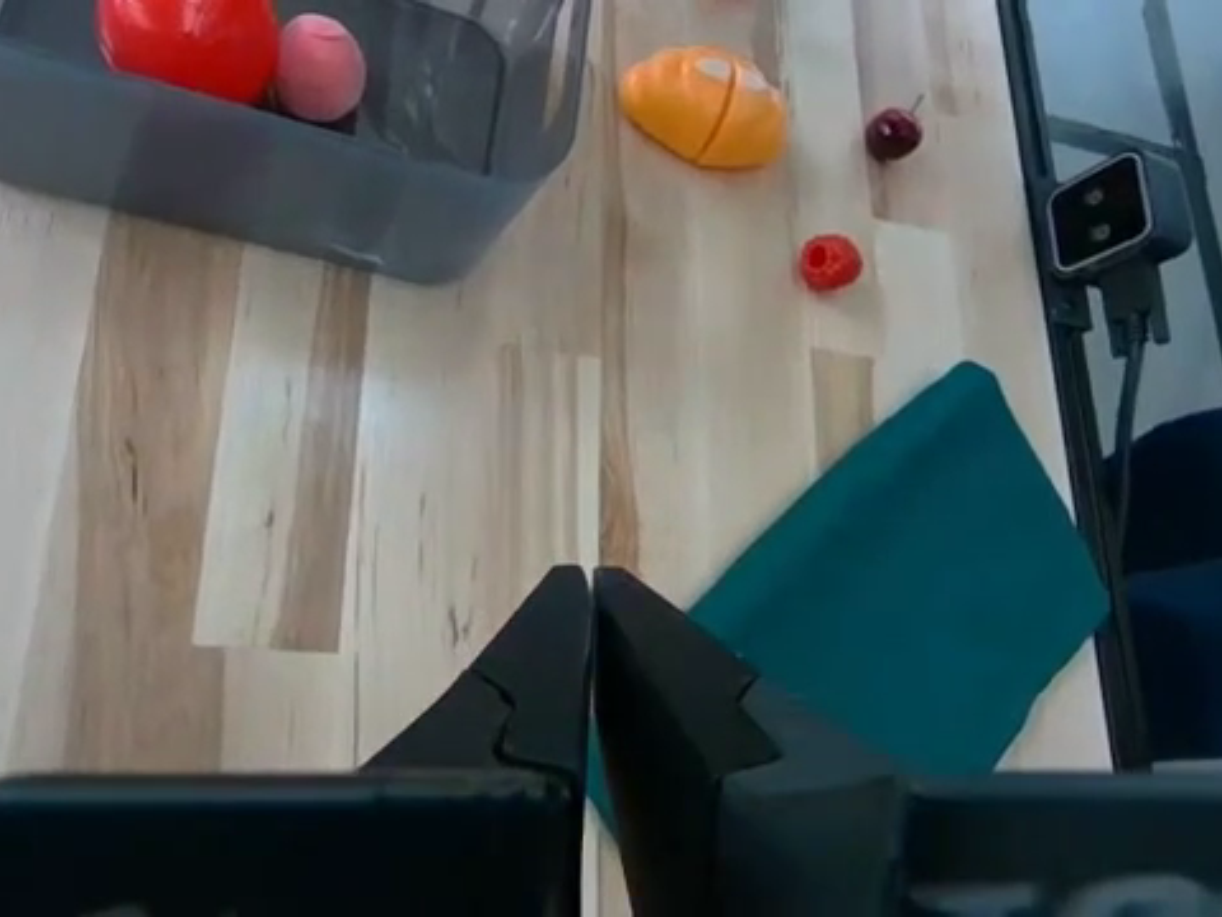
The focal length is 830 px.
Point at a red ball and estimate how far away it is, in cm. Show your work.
Pixel: (192, 42)
Edges: (103, 52), (276, 52)
Apparent size = 276 - 103 = 173 px
Real size ~ 5.3 cm
Distance from the camera = focal length * real size / apparent size = 830 * 5.3 / 173 = 25.4 cm
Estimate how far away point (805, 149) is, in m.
0.375
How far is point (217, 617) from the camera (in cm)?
25.4
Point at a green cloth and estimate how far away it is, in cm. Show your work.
Pixel: (910, 602)
Edges: (823, 477), (1042, 687)
Apparent size = sqrt((1042 - 823)**2 + (687 - 477)**2) = 303 px
Real size ~ 12.4 cm
Distance from the camera = focal length * real size / apparent size = 830 * 12.4 / 303 = 34.0 cm
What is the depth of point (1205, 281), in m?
1.877
